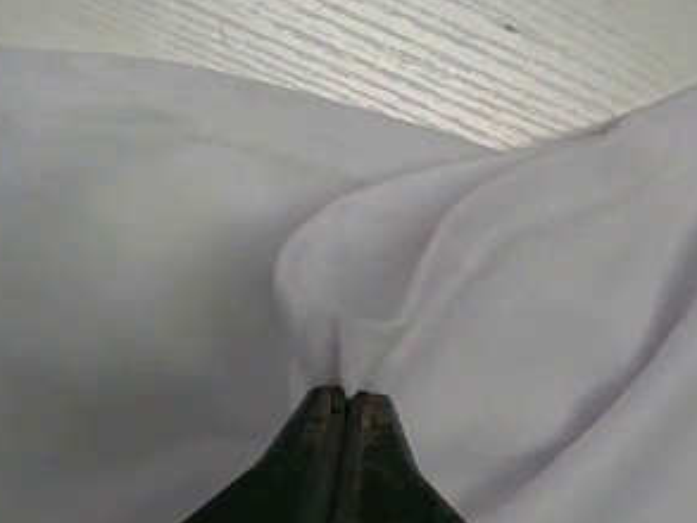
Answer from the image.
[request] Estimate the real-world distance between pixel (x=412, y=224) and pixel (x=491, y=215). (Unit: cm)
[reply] About 1.9 cm
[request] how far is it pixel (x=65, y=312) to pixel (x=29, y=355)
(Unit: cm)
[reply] About 1.3 cm
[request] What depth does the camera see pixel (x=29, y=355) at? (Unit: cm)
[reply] About 21.6 cm
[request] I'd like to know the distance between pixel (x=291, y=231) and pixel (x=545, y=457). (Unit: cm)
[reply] About 8.5 cm
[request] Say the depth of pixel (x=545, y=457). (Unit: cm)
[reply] About 23.0 cm
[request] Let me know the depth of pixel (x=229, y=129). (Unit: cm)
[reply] About 21.7 cm
